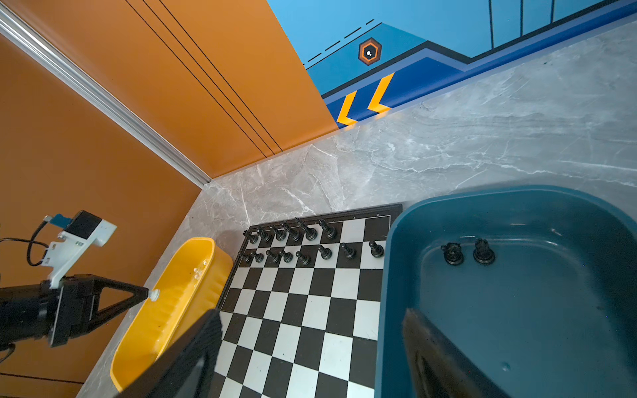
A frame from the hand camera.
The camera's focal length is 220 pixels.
In the direction the gripper is pointing, how far off is the blue tray located at (551, 310)? Use meters. -> 0.061 metres
Should the end effector go left or right so it's aligned with the blue tray located at (551, 310)? -> right
